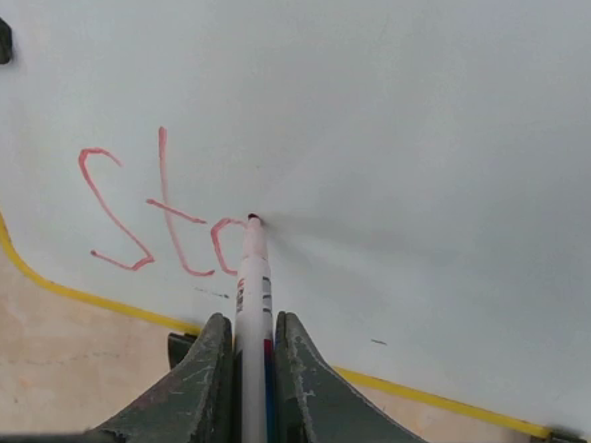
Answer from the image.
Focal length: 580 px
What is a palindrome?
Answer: A palindrome is a word or phrase that reads the same forwards and backwards.
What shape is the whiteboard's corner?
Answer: Smoothly rounded
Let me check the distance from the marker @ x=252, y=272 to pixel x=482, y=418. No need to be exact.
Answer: Straight line: 130 millimeters.
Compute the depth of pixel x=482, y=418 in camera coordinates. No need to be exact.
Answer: I'd estimate 233 millimeters.
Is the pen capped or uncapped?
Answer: Uncapped
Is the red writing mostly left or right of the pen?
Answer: Left
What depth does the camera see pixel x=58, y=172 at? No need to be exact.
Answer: Maybe 220 millimeters.
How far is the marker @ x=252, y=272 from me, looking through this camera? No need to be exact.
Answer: Looks like 162 millimeters.
